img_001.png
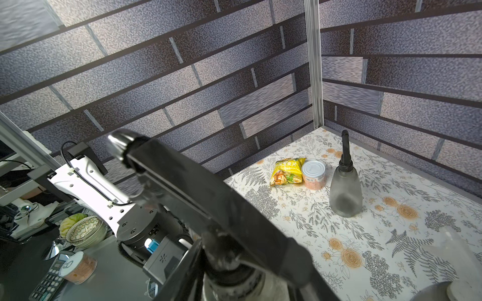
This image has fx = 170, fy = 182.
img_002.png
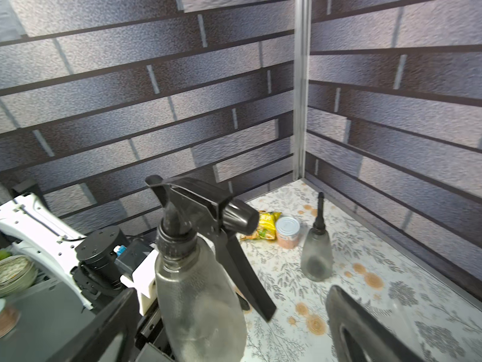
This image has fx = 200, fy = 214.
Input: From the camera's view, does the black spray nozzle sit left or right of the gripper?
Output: Right.
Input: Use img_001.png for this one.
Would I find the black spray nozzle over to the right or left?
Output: Right.
